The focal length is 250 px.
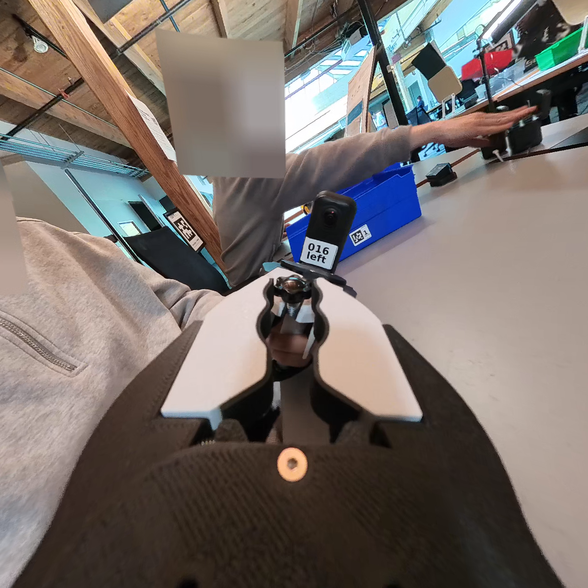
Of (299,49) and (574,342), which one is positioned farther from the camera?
(299,49)

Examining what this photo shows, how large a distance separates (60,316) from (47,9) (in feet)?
7.37

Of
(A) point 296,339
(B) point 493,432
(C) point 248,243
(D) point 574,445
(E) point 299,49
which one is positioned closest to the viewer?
(D) point 574,445

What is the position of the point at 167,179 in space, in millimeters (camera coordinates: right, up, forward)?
(-876, 791, 1707)

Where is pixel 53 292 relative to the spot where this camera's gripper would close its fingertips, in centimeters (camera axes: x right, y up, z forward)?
(-27.4, -0.5, 13.5)

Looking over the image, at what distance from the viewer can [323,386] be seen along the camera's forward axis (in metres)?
0.07

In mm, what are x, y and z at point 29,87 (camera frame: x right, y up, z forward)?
(-3054, 2392, 2853)

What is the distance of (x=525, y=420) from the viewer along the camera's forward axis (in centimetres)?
14.7

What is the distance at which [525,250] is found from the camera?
26.8 cm

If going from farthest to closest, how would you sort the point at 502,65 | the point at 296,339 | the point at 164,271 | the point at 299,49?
the point at 299,49, the point at 502,65, the point at 164,271, the point at 296,339

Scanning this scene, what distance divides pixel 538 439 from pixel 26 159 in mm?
5008

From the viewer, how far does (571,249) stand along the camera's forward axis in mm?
236

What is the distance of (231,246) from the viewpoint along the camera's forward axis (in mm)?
871

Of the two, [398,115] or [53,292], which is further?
[398,115]

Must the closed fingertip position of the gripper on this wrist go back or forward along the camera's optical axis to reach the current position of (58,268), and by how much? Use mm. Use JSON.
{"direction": "forward", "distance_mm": 155}

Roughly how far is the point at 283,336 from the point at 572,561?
0.20 metres

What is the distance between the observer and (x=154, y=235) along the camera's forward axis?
1172mm

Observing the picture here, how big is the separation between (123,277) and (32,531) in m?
0.28

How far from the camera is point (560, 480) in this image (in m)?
0.12

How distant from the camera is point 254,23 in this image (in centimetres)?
399.6

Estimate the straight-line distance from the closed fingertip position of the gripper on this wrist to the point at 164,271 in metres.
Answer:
1.07

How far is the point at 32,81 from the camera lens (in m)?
2.88

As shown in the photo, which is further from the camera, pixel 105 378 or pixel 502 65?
pixel 502 65

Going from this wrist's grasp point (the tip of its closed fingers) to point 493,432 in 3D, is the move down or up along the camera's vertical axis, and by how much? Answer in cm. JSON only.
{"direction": "down", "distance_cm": 9.2}

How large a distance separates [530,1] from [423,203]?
1920 millimetres

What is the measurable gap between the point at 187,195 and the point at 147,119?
516 millimetres

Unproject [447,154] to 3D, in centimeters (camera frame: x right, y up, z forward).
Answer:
(55.8, 50.8, 89.8)
